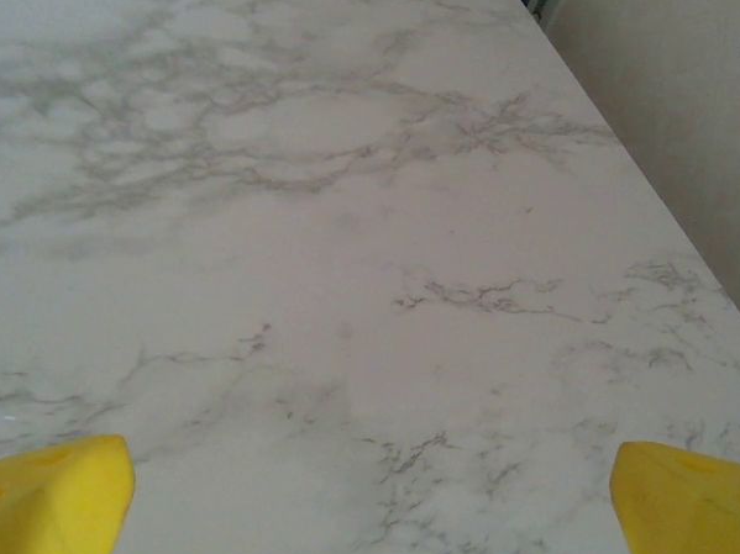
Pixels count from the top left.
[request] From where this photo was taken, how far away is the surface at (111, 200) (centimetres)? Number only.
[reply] 24.7
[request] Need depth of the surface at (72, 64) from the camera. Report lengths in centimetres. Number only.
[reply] 29.5
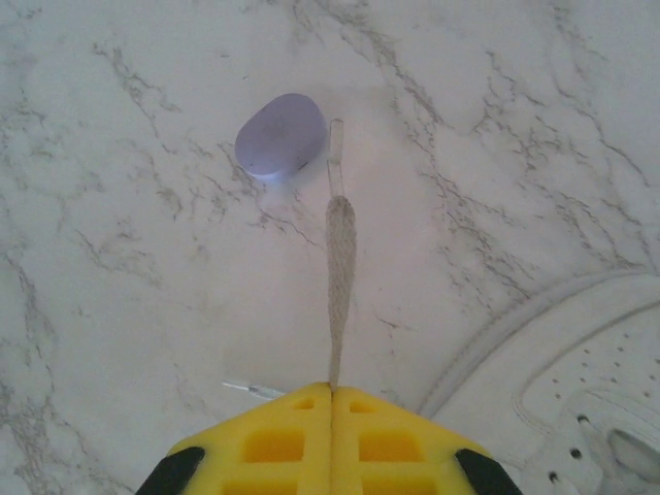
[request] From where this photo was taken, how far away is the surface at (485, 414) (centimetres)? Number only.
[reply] 18.6
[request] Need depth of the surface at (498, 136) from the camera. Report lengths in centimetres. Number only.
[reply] 24.6
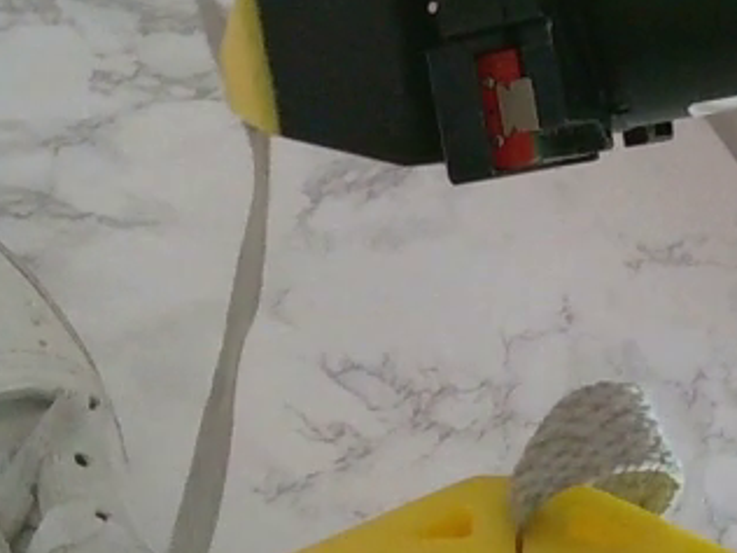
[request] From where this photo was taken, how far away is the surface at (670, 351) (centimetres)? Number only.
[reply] 45.6
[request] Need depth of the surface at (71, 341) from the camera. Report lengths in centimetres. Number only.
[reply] 22.9
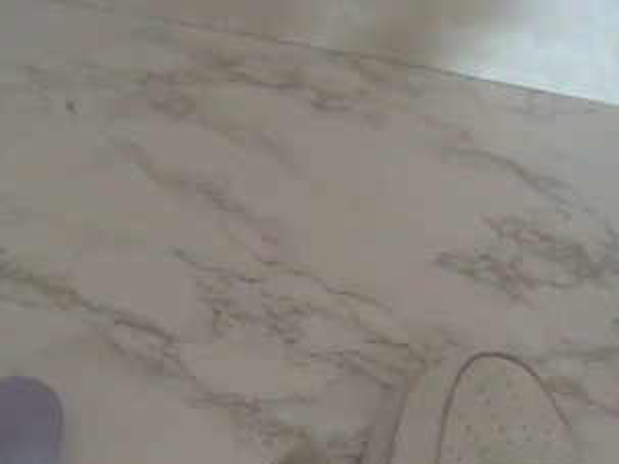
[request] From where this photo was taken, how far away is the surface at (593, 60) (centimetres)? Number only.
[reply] 58.8
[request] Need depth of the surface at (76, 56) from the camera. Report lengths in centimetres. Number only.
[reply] 49.5
